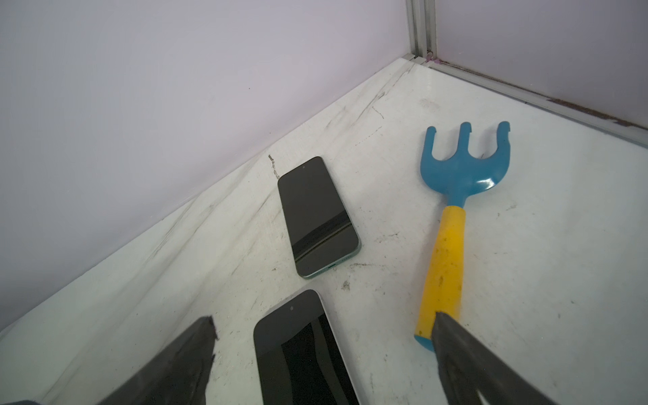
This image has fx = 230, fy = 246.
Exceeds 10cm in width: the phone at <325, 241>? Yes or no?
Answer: no
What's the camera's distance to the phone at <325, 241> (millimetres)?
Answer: ~238mm
